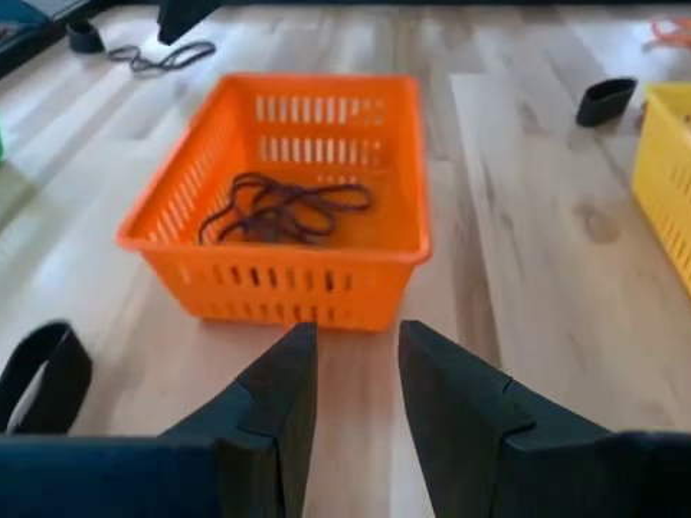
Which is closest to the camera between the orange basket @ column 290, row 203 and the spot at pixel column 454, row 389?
spot at pixel column 454, row 389
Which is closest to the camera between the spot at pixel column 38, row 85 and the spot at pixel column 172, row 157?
spot at pixel column 172, row 157
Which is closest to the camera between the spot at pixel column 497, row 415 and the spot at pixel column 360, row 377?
spot at pixel column 497, row 415
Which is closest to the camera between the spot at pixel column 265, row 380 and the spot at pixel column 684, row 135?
spot at pixel column 265, row 380
